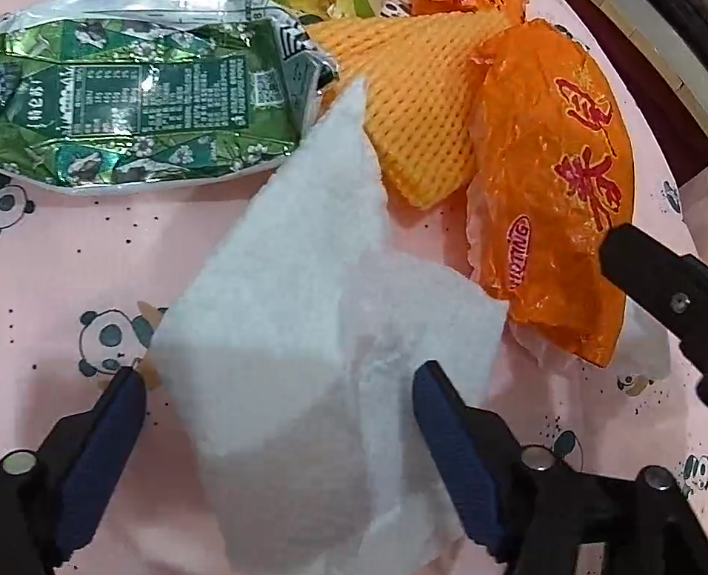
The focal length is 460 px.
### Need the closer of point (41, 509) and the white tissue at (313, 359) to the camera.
point (41, 509)

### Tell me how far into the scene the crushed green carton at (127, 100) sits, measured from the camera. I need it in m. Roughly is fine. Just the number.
0.13

